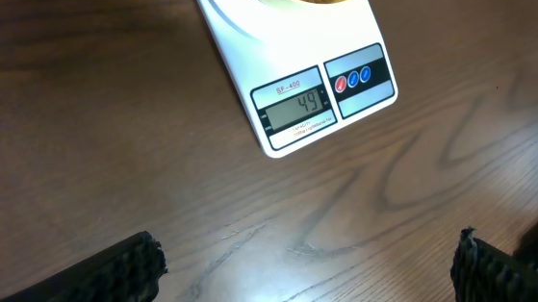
- alignment offset from the tool axis to the bowl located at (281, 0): left by 20 millimetres and up by 67 millimetres
- alignment offset from the tool axis to the scale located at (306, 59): left by 4 millimetres and up by 19 millimetres
- the display located at (302, 105) distance from fingertips: 192 millimetres
